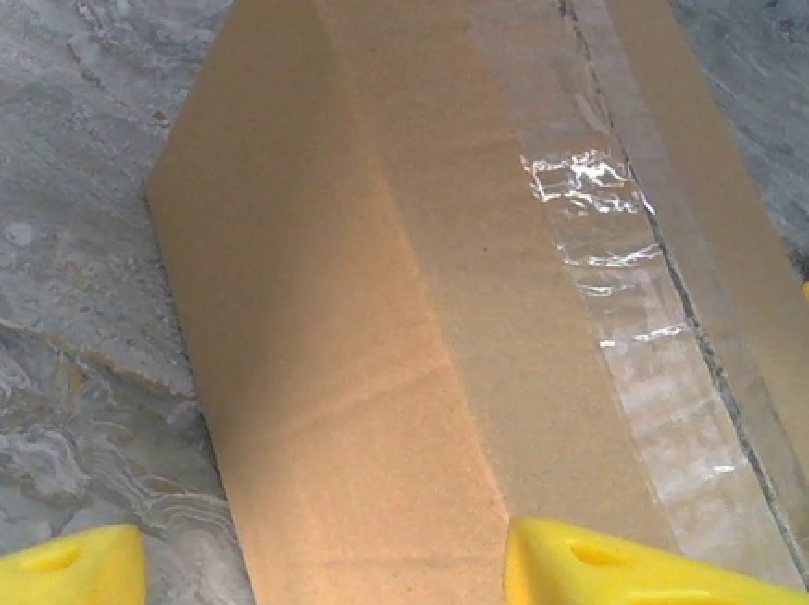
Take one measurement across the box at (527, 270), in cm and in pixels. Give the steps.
Real size: about 20.0 cm
Opposite edges: (195, 374), (757, 199)
Apparent size = sqrt((757 - 195)^2 + (374 - 199)^2) = 589 px
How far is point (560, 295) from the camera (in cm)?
16.5
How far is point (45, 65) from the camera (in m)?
0.318
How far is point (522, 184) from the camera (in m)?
0.172
